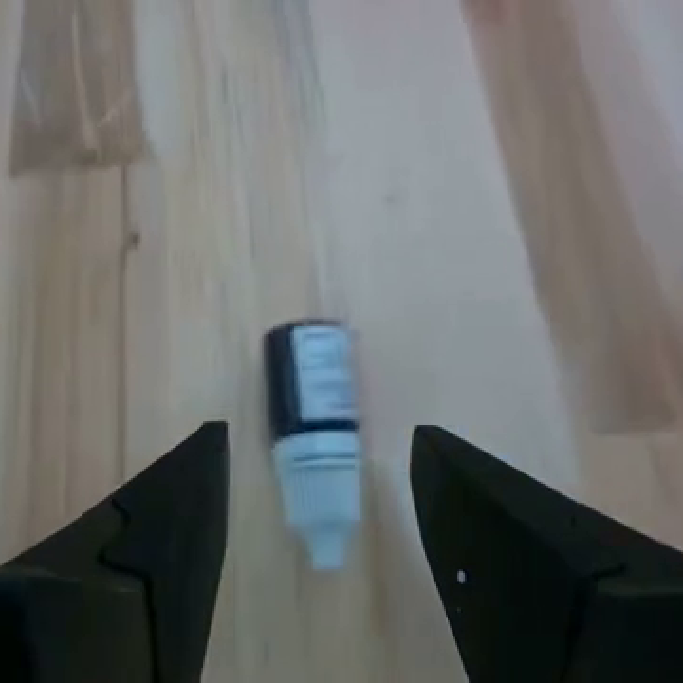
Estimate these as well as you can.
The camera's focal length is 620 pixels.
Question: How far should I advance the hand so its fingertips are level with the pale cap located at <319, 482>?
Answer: 8mm

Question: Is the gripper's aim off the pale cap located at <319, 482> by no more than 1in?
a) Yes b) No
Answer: a) Yes

